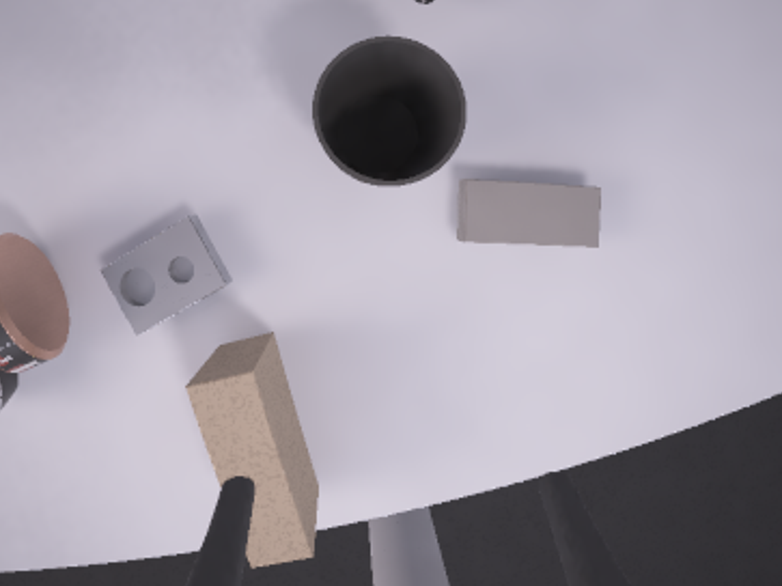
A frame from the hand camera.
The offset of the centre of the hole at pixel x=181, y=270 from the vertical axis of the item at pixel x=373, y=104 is 14.8 cm.
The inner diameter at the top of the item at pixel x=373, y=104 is 6.5 cm.
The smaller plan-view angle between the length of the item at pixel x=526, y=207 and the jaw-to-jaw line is 1 deg.
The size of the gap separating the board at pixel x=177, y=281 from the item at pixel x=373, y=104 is 9.5 cm.
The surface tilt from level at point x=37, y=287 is 90 deg.
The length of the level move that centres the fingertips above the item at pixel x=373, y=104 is 10.1 cm.
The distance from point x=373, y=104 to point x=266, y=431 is 20.6 cm.
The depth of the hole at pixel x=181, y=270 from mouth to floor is 1.0 cm.
